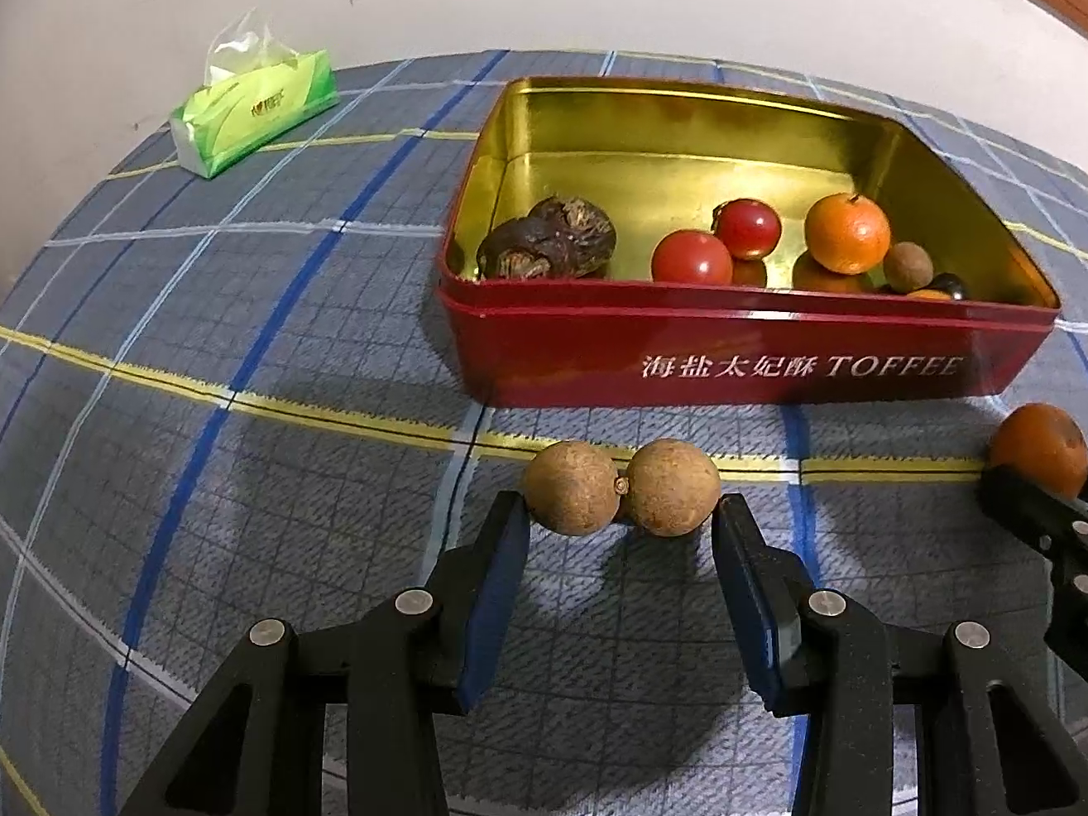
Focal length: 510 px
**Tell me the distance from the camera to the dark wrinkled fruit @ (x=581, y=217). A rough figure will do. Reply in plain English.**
The depth of the dark wrinkled fruit @ (x=581, y=217) is 0.19 m.

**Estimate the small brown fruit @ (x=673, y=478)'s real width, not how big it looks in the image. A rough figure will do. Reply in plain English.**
To fit around the small brown fruit @ (x=673, y=478), the fingers should spread 0.02 m.

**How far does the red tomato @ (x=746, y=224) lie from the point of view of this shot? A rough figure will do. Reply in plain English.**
The camera sees the red tomato @ (x=746, y=224) at a depth of 0.20 m.

